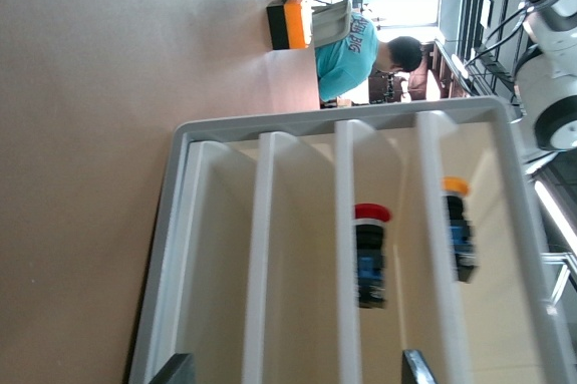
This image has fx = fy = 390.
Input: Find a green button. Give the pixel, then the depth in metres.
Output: There isn't a green button in this view.
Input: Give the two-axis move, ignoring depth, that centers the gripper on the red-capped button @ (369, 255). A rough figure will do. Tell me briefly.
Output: Shift it 0.04 m to the right and 0.02 m up.
